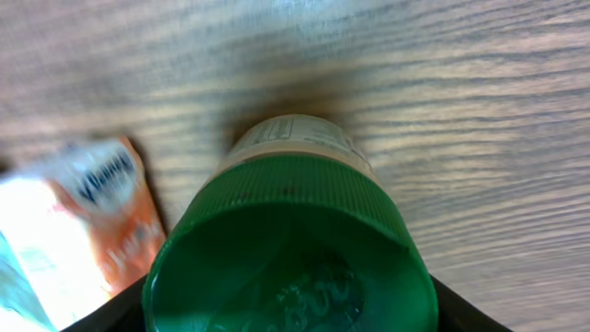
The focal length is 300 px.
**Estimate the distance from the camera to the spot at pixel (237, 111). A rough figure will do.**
About 5 inches

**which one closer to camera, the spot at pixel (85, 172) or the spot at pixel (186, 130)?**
The spot at pixel (85, 172)

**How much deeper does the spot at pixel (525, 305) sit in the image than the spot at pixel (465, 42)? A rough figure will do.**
About 2 inches

